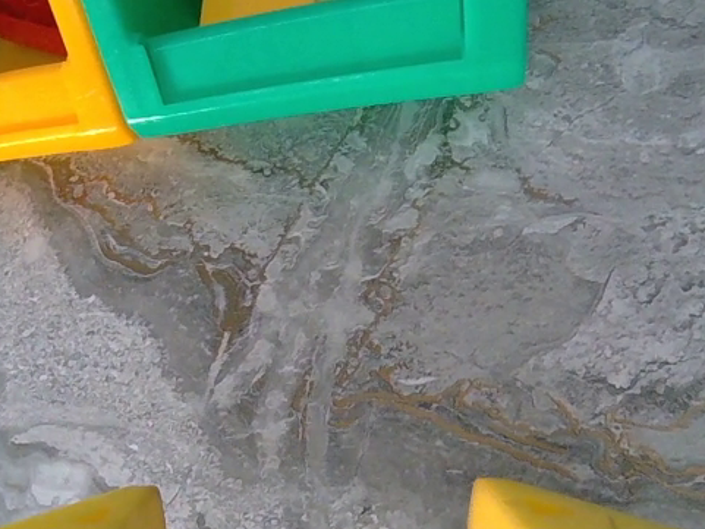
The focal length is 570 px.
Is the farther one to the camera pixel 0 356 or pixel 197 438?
pixel 0 356

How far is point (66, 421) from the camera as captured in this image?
7.43 inches

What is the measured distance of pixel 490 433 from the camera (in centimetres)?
15.3

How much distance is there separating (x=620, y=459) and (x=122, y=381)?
0.152 meters

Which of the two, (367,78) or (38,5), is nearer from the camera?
(367,78)

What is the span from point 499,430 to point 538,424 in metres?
0.010

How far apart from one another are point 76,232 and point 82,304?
1.22 inches

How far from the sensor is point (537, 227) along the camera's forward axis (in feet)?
0.552

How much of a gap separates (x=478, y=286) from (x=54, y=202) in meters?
0.169

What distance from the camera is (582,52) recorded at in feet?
0.602

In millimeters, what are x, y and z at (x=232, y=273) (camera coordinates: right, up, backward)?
(-41, -3, -191)

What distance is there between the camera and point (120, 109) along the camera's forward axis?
0.180 metres

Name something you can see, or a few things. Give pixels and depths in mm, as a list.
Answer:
- green bin (324,52): 162 mm

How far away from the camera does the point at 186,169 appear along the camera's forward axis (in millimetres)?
211

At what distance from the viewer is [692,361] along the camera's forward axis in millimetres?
146

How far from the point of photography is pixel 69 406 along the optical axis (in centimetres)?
19.0

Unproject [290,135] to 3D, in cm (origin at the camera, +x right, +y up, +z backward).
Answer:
(-2.2, 4.5, -20.3)

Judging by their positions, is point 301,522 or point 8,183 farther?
point 8,183
